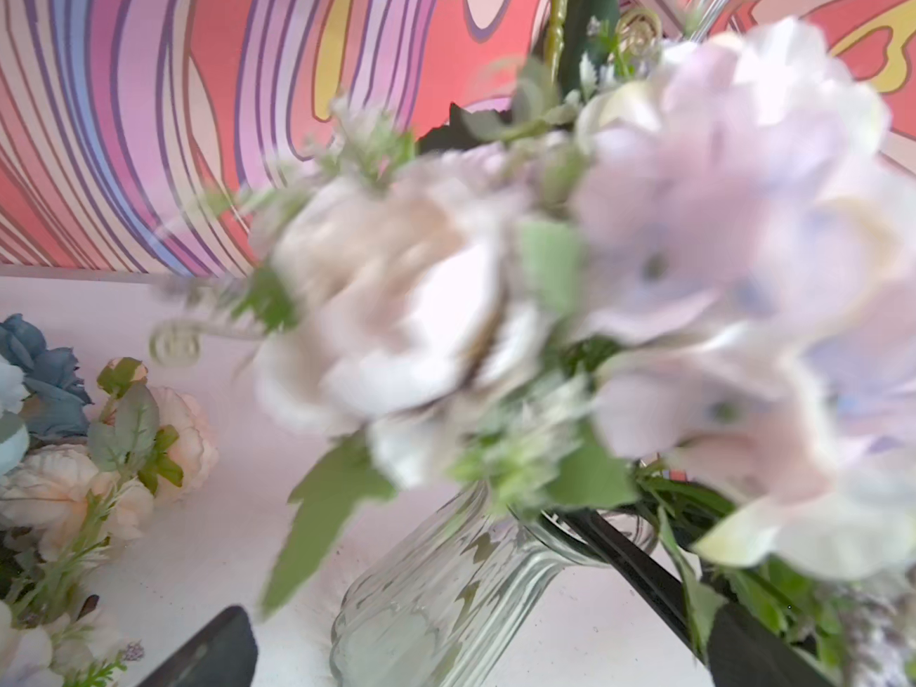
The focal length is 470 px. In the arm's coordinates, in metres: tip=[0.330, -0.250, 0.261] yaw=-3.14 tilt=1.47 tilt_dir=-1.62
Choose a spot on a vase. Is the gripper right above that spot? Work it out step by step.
Vase: pixel (433, 614)
Spot straight below the gripper: below the picture
Offset right in the picture ≈ 0.054 m
Offset up in the picture ≈ 0.096 m
Picture right, in the arm's axes = (cos(yaw), sin(yaw)) = (cos(-3.14), sin(-3.14)) = (-1.000, -0.002)
Picture up, in the arm's axes = (-sin(yaw), cos(yaw)) = (0.002, -1.000)
Move = offset right × picture right + offset up × picture up = 0.054 × (-1.000, -0.002) + 0.096 × (0.002, -1.000) = (-0.054, -0.096) m
Target = tip + move = (0.330, -0.250) + (-0.054, -0.096) = (0.276, -0.346) m
Distance to move = √((-0.054)² + (-0.096)²) = 0.110 m
Lined up (within 0.02 m)? 0.110 ≥ 0.02, so no
